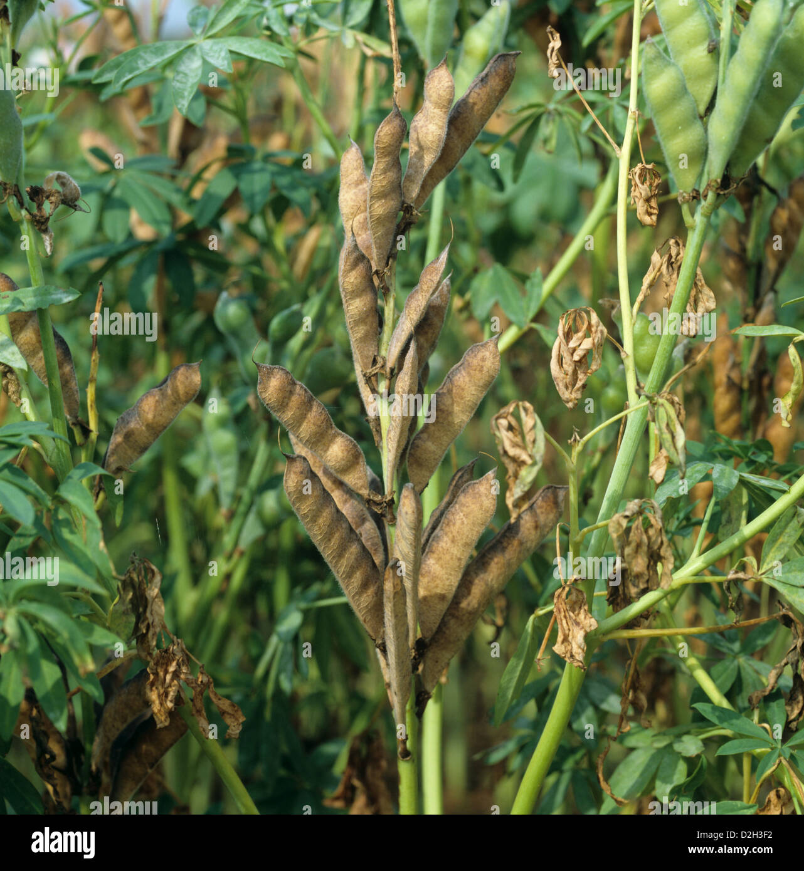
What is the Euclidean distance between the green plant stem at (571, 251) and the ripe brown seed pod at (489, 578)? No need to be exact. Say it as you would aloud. Twenty-two centimetres
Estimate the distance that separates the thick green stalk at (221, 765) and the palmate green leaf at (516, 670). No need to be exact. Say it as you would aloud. Twelve centimetres
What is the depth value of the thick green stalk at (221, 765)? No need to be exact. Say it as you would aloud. Fifty-three centimetres
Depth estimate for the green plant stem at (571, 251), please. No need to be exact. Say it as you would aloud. Sixty-nine centimetres
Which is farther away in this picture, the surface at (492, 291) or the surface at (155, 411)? The surface at (492, 291)
